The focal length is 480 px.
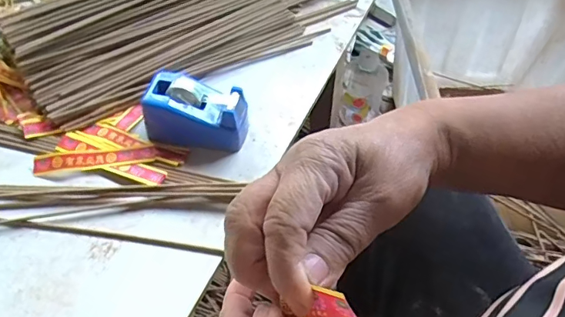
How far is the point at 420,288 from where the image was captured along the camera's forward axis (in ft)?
1.43

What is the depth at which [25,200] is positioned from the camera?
1.450 ft

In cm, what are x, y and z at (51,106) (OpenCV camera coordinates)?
(-23.5, -5.3, 48.8)

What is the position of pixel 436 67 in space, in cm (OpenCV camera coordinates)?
(34.6, -20.5, 108.0)

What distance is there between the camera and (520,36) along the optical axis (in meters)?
1.07

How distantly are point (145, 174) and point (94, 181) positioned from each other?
0.157 feet

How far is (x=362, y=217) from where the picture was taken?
0.21 metres

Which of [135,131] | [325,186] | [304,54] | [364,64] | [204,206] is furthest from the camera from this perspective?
[364,64]

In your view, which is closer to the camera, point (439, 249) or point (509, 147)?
point (509, 147)

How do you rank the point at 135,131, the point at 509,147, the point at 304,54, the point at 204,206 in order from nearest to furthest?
1. the point at 509,147
2. the point at 204,206
3. the point at 135,131
4. the point at 304,54

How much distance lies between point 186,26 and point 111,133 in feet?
0.54

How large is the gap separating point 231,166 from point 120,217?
114 mm

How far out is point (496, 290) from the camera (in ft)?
1.36

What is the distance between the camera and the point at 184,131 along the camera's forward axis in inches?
18.87

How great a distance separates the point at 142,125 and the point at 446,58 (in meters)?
0.79

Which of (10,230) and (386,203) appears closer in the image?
(386,203)

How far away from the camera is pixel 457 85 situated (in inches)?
44.04

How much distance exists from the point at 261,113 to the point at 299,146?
30.8 centimetres

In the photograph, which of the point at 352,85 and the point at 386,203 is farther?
the point at 352,85

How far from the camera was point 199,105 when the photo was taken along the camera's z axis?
47.1 centimetres

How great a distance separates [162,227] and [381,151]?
0.27m

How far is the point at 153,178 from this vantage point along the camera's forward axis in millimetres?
458

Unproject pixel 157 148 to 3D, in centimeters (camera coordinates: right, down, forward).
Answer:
(-12.5, -1.0, 48.1)
